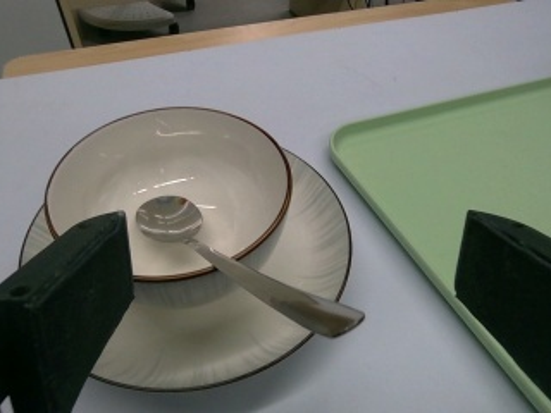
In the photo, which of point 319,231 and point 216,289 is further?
point 319,231

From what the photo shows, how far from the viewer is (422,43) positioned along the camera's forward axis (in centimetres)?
46.7

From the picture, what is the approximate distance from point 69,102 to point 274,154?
0.799 feet

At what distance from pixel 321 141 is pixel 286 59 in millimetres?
148

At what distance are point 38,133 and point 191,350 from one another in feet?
0.777

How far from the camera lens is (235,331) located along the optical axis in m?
0.192

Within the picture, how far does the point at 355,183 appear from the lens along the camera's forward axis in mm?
272

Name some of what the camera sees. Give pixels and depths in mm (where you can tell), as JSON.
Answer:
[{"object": "plate", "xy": [235, 338], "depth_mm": 189}, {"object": "spoon", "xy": [235, 269]}, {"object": "bowl", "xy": [167, 183], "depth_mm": 220}]

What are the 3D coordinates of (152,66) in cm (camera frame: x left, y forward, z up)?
(13.0, 38.6, 14.8)

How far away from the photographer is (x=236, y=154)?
21.3 cm

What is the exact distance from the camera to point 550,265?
0.072m

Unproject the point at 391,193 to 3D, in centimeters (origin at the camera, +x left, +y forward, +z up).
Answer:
(-8.5, 27.9, 0.9)

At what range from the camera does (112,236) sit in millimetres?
82

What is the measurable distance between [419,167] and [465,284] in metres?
0.222

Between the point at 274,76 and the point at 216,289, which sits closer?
the point at 216,289

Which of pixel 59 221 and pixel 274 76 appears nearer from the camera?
pixel 59 221

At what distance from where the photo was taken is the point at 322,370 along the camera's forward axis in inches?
7.48

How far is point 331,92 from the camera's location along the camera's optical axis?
375 millimetres
